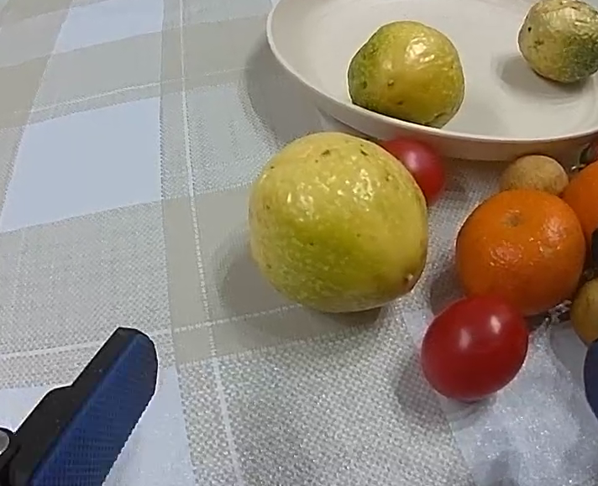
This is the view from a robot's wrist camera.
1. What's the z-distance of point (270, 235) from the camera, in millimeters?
Depth: 139 millimeters.
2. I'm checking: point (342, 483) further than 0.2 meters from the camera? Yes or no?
No.
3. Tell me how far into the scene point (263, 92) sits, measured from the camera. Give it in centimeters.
24.6 centimeters, roughly.
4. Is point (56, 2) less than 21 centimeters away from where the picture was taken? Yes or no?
No.
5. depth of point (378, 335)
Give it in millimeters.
160 millimeters, roughly.
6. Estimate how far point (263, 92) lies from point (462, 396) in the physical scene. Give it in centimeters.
I'd say 17.4 centimeters.
